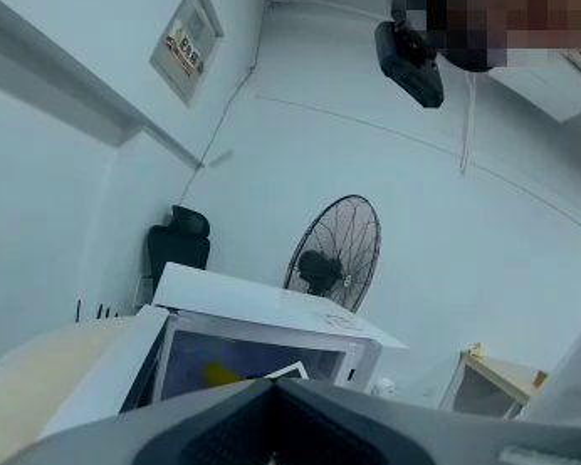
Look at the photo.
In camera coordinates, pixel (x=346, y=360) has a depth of 39.6 cm.
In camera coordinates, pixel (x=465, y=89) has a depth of 174.0 cm.
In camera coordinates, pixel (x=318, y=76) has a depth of 177.6 cm.
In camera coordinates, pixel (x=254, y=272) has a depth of 169.9 cm.
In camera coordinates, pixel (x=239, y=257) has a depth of 170.5 cm.
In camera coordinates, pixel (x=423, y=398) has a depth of 164.3 cm.
